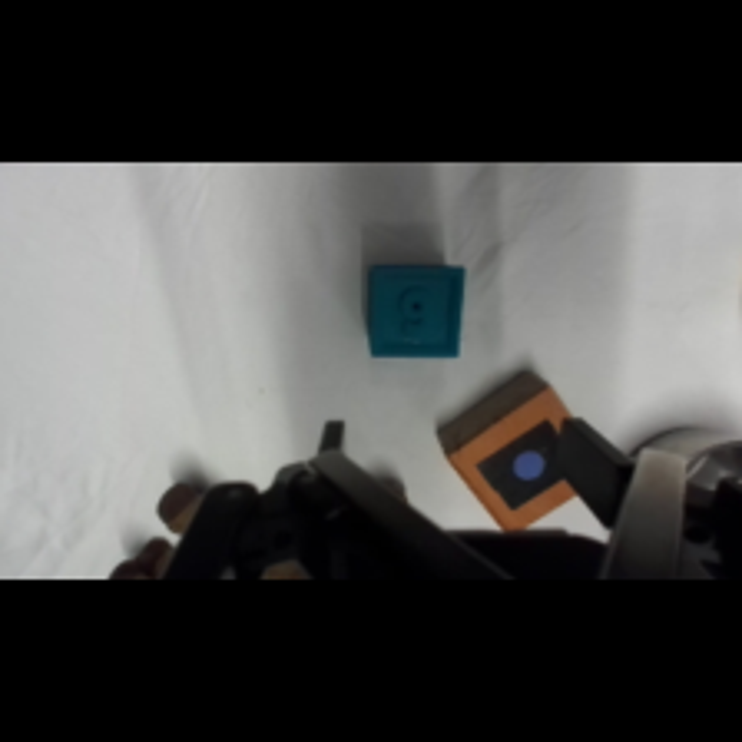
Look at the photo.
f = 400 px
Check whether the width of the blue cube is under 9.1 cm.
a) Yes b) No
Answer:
a
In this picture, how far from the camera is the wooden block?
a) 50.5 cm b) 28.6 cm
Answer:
b
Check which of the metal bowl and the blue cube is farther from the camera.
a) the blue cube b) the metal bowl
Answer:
b
